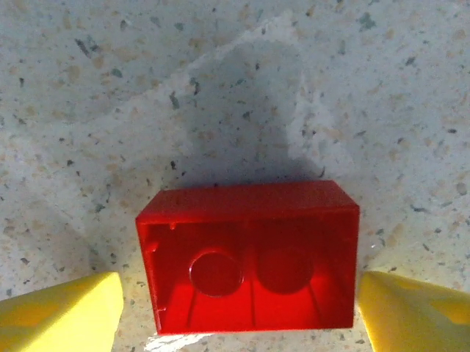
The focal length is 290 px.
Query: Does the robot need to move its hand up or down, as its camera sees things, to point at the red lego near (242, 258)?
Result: Up.
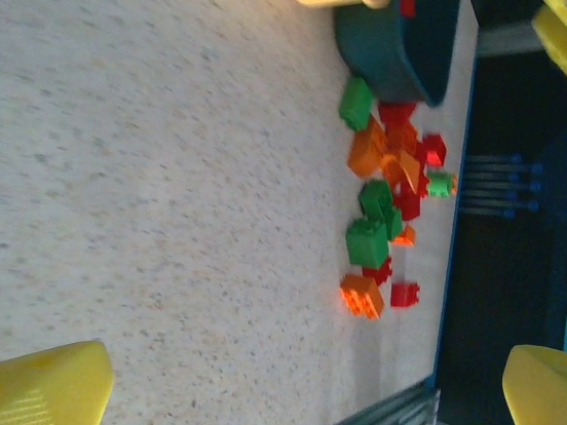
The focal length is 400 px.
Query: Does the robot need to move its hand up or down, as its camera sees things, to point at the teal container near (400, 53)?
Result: Up.
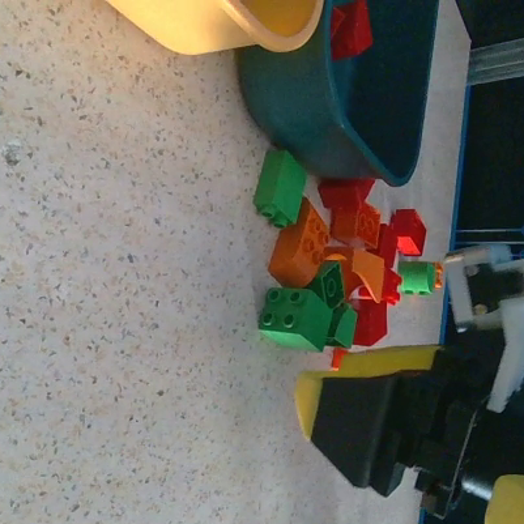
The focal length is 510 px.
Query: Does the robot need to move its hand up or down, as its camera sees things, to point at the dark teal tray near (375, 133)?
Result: Up.
